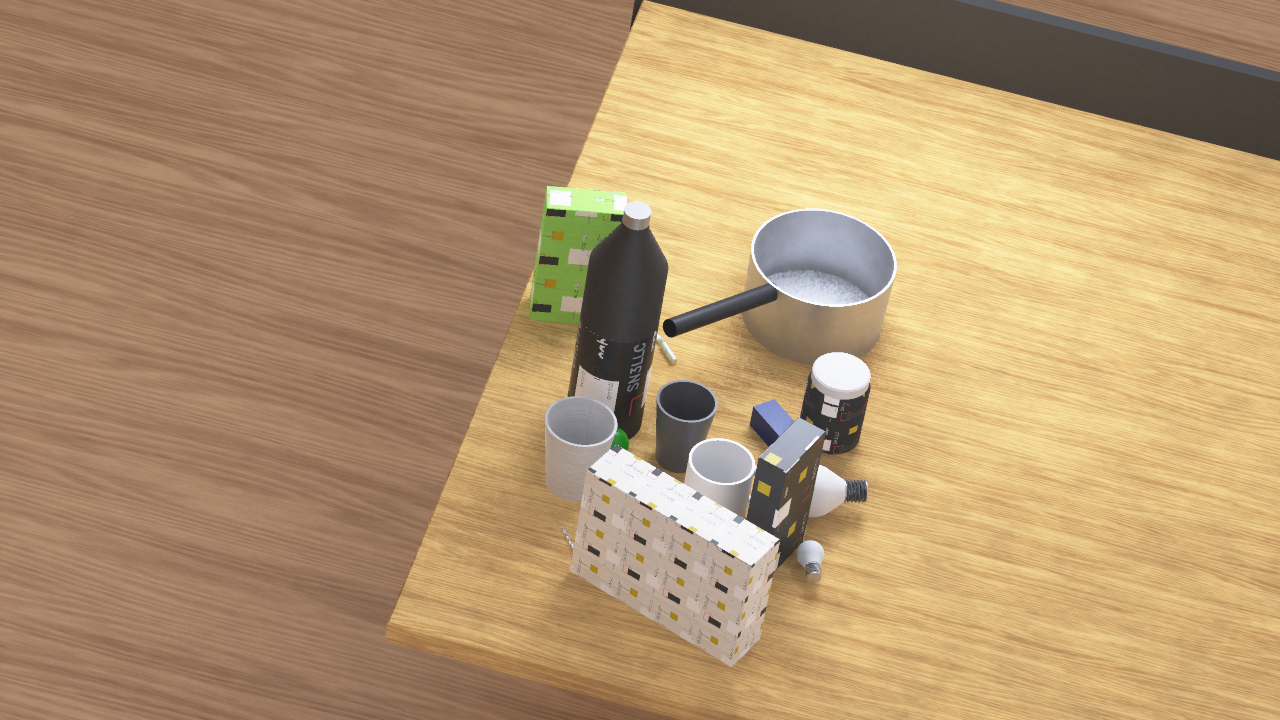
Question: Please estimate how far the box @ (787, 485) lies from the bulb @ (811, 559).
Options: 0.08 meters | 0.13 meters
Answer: 0.13 meters

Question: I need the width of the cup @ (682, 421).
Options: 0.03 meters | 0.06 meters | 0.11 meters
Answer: 0.06 meters

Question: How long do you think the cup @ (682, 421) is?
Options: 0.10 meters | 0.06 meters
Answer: 0.10 meters

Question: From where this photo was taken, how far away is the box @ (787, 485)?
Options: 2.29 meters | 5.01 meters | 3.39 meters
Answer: 5.01 meters

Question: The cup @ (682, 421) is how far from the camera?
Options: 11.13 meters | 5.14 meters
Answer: 5.14 meters

